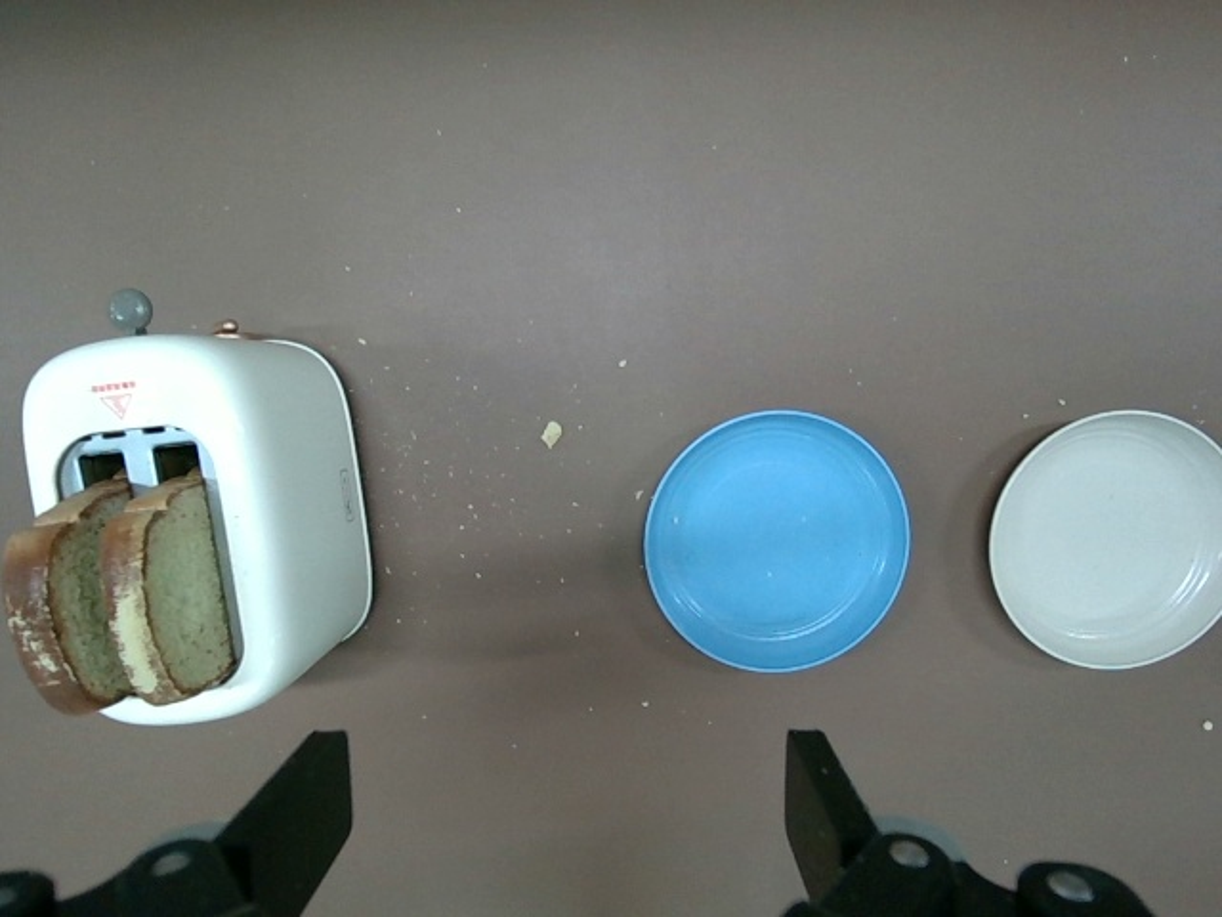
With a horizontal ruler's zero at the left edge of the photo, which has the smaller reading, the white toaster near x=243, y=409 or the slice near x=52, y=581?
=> the slice
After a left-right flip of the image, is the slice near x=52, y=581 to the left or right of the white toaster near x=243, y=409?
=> right
